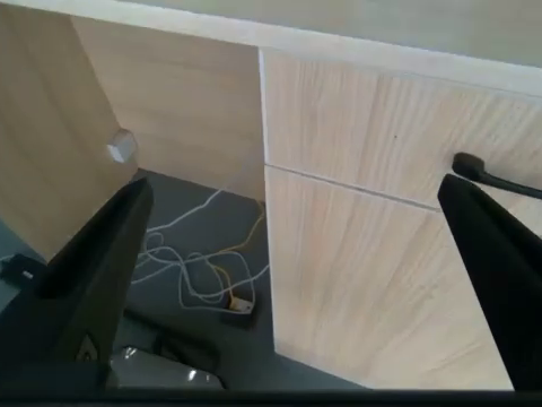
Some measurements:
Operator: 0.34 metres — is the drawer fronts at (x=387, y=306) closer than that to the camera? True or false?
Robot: false
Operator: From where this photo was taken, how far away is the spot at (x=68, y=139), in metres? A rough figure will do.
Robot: That's 1.11 metres.
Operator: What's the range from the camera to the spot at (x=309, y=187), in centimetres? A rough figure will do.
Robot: Around 36 centimetres.
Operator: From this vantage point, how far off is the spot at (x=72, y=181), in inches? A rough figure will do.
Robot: About 46 inches from the camera.
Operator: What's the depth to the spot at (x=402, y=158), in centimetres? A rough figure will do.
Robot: The depth is 29 centimetres.
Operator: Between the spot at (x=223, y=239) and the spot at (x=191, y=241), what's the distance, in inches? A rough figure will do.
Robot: Approximately 4 inches.
